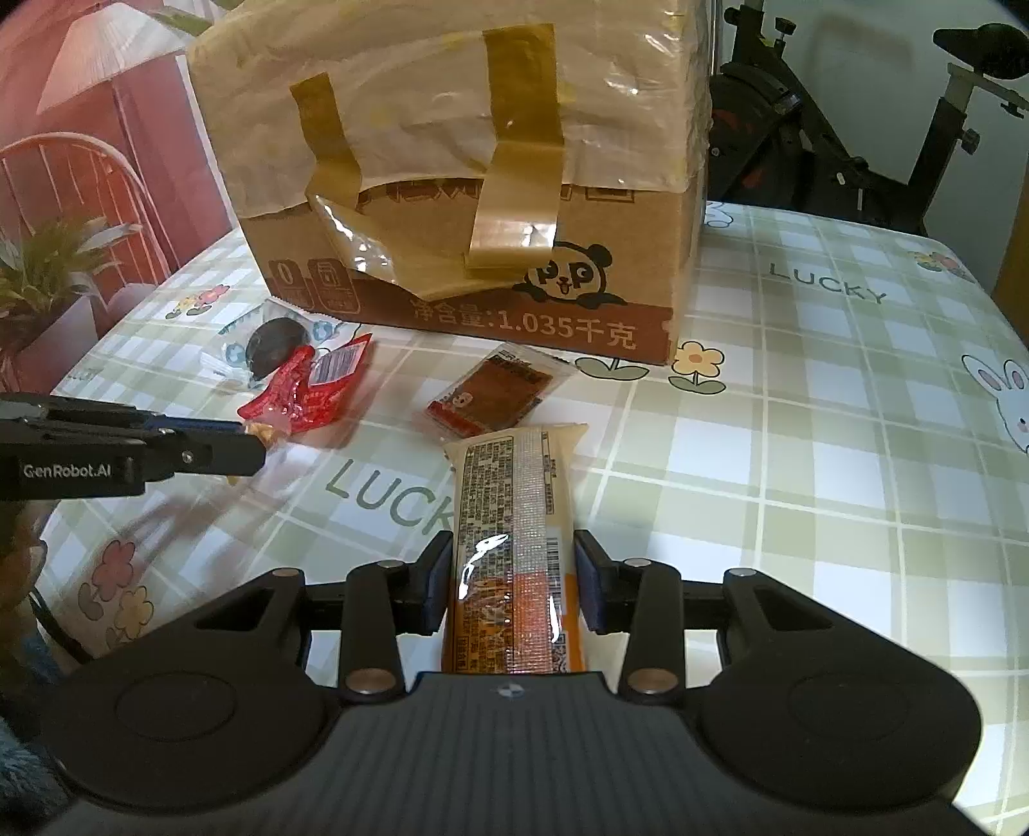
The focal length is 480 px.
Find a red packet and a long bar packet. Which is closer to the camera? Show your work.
Red packet: at (305, 396), depth ~ 24.8 cm
Long bar packet: at (512, 617), depth ~ 11.1 cm
Depths: 11.1 < 24.8
Answer: long bar packet
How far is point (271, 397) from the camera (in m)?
0.253
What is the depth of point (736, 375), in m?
0.220
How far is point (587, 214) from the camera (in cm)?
18.6
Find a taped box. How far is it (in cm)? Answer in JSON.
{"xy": [494, 170], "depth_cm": 16.3}
